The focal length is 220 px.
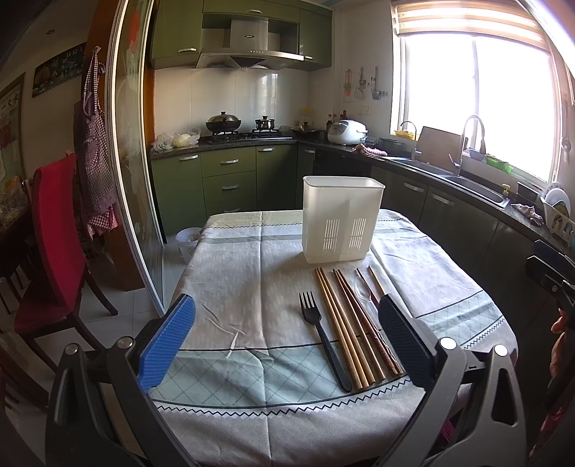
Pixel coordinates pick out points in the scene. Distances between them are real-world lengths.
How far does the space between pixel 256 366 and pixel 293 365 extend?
0.046 m

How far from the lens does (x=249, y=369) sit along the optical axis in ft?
0.762

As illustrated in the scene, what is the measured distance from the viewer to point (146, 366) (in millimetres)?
59

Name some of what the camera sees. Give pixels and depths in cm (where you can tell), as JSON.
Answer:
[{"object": "red chair", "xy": [54, 244]}, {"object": "checked cloth", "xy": [252, 273], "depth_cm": 40.0}, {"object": "white slotted utensil holder", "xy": [341, 219], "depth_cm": 38.5}, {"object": "clear plastic spoon", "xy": [364, 293]}, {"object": "glass sliding door", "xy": [133, 172]}, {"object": "black plastic fork", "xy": [323, 340], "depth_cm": 27.6}]

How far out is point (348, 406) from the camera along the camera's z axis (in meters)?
0.189

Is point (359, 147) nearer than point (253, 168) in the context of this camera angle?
Yes

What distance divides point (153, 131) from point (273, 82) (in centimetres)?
135.9

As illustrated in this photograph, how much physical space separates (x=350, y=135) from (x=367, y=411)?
1.758m

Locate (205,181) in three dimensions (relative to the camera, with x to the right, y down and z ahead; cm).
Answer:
(-65.1, -44.1, 169.0)

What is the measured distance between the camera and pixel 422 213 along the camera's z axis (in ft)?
3.188

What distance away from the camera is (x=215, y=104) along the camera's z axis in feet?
6.108

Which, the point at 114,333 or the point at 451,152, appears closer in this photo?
the point at 114,333

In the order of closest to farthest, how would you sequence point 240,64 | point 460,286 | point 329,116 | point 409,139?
point 460,286
point 409,139
point 240,64
point 329,116

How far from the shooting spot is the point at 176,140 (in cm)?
159.0

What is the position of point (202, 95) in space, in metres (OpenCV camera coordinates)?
(-0.820, -1.382, 1.758)

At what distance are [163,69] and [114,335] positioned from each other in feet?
7.402

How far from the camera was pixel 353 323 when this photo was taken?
0.302 m

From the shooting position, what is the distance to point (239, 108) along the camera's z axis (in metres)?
1.994
